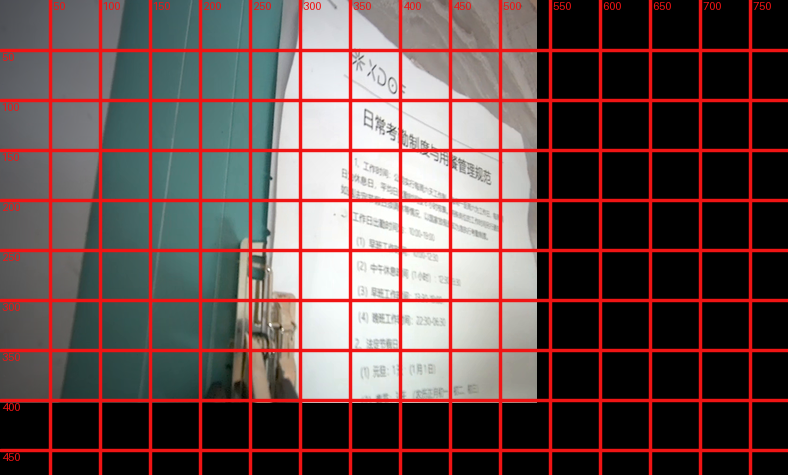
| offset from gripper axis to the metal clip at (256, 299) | 0.1 inches right, then 0.7 inches up |
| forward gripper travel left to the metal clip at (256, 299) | 0.9 inches |
